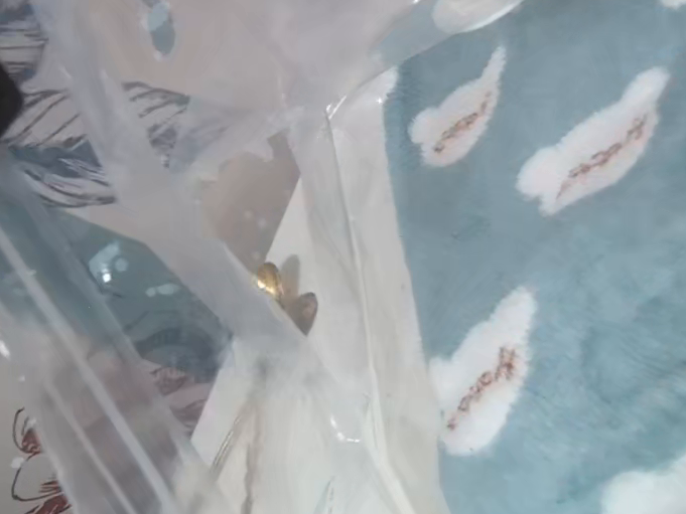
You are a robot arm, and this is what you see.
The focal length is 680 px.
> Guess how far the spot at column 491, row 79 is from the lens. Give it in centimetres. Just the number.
33.9
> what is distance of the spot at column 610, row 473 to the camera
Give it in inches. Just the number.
8.0
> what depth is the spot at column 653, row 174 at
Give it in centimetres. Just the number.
22.2
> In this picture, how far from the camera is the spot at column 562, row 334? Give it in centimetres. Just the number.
22.8
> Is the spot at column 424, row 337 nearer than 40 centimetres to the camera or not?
Yes
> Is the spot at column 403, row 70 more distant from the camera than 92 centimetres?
No
